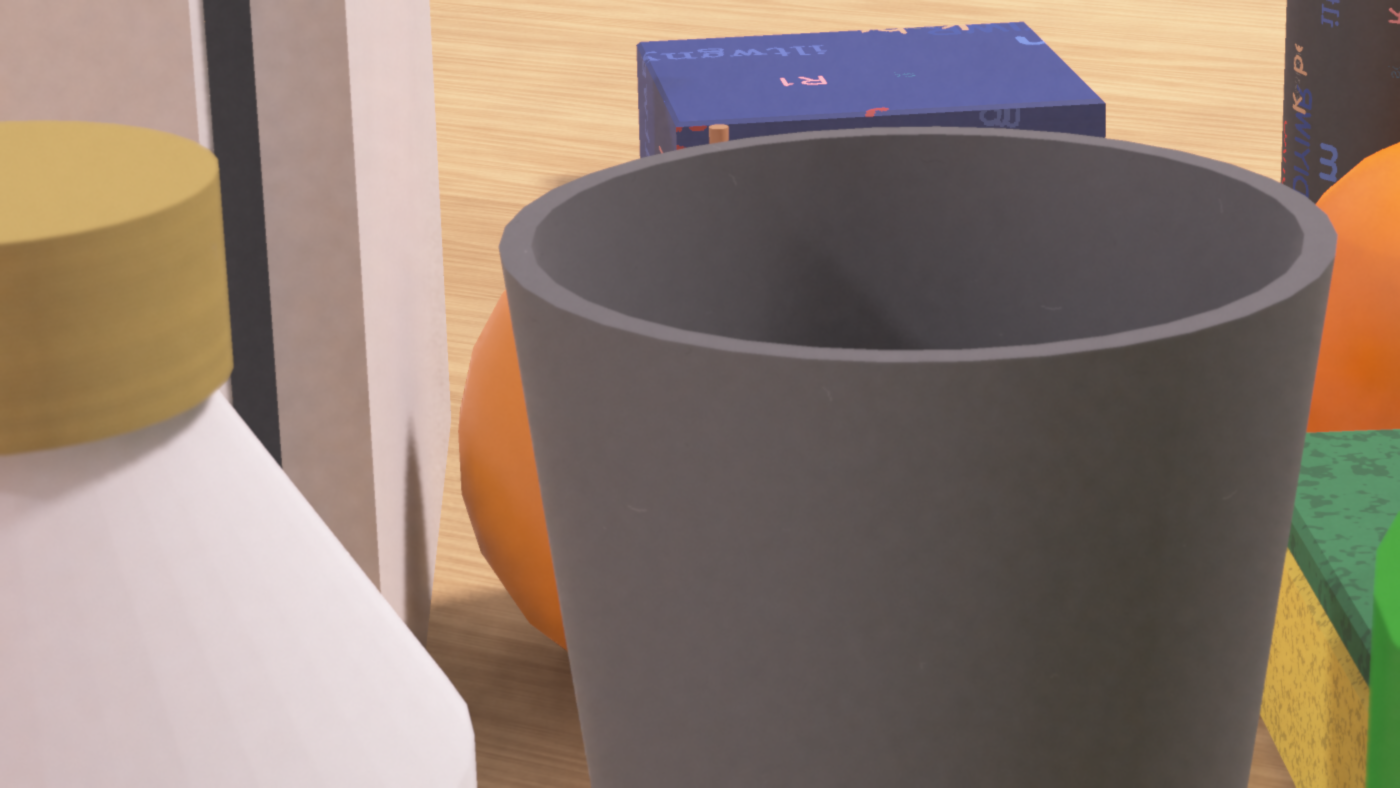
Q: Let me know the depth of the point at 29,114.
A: 353 mm.
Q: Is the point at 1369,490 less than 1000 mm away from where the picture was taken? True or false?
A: True.
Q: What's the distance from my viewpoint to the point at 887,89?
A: 644 mm.
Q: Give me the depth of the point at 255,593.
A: 207 mm.
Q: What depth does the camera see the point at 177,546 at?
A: 204 mm.
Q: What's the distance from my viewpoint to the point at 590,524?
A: 298 mm.
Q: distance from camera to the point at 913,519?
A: 280 mm.
